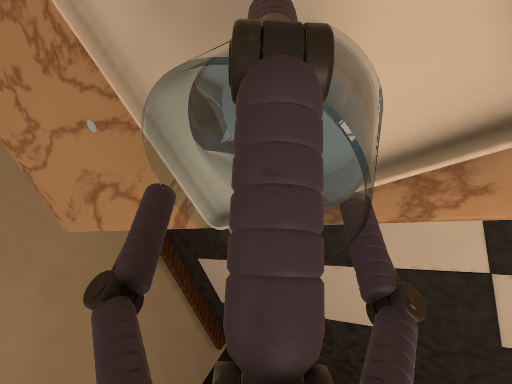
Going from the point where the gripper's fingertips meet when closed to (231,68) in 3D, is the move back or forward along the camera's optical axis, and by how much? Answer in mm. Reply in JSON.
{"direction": "back", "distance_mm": 79}

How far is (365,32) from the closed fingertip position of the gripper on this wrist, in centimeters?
12.7

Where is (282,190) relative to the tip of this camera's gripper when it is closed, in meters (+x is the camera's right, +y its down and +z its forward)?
(0.001, 0.013, -0.087)

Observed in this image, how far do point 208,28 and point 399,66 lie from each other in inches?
5.58

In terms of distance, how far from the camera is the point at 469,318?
3.975 ft

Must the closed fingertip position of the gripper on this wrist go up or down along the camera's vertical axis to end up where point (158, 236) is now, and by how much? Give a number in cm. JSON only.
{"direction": "down", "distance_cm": 3.0}

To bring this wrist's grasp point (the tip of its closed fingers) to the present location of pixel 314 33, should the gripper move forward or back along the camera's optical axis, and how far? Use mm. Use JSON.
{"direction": "back", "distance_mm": 80}

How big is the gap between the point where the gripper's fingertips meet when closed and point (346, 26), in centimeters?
12.8

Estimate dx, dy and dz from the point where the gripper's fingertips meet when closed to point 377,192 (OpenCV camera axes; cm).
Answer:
(9.3, 1.3, 12.9)

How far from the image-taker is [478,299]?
3.782ft

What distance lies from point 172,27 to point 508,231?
1.118 meters

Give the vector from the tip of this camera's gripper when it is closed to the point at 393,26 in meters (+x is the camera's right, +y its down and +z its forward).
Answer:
(0.078, -0.084, 0.062)

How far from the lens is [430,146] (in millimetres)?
216

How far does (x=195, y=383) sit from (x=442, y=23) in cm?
235.9

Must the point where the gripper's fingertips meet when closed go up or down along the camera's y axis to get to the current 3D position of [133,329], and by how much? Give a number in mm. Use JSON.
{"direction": "down", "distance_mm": 55}

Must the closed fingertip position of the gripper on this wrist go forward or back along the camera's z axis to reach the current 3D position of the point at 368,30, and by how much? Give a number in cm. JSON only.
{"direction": "forward", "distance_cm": 6.9}

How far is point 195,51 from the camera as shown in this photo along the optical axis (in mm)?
268

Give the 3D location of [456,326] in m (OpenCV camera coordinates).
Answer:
(0.764, 0.513, 1.259)

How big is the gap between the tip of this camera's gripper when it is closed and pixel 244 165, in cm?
8.5

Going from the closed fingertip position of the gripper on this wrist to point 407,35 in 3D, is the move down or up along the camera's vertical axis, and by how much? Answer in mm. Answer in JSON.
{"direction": "up", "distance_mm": 78}
